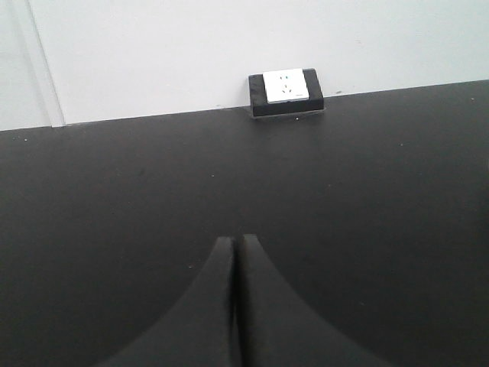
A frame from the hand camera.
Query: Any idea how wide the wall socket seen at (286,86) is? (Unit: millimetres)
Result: 88 mm.
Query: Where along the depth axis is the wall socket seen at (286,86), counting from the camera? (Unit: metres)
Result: 0.801 m.
